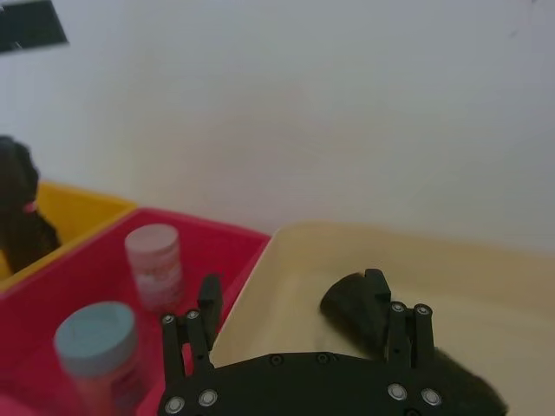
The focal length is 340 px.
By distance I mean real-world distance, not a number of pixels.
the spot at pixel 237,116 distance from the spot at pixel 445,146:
9.3 in
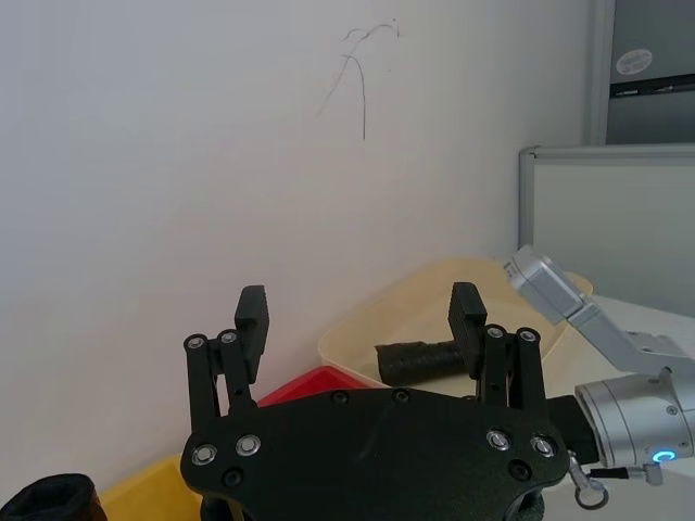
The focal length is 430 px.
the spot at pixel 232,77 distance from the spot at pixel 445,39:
15.6 in
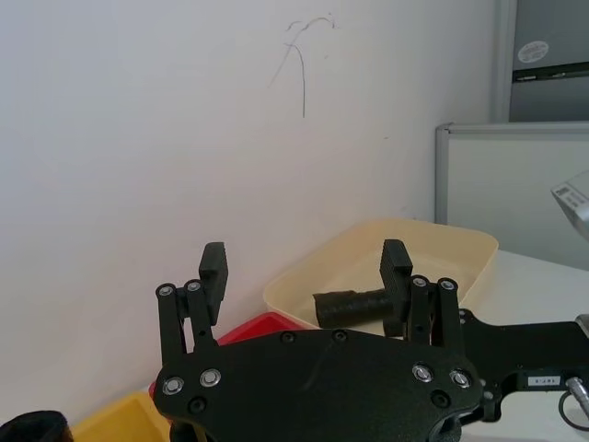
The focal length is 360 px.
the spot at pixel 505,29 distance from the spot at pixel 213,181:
41.8 in
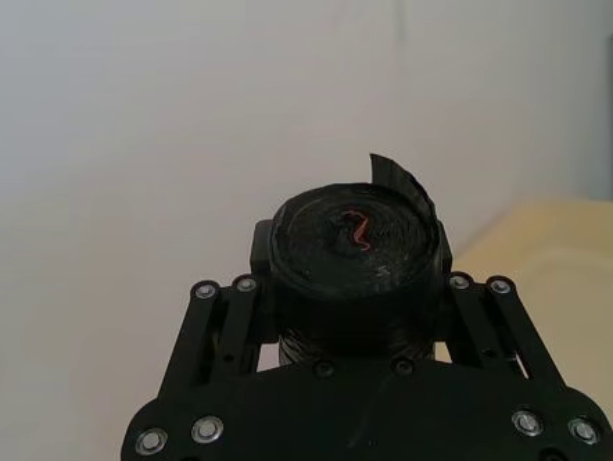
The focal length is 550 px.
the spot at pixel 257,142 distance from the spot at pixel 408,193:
8.2 in
